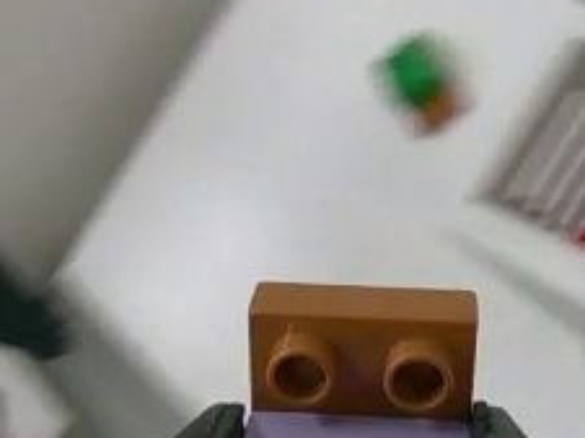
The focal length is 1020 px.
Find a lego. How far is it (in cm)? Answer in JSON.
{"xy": [335, 348], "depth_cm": 13.9}
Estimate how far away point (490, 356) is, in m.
0.514
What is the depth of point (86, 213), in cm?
86.0
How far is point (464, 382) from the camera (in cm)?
13.9
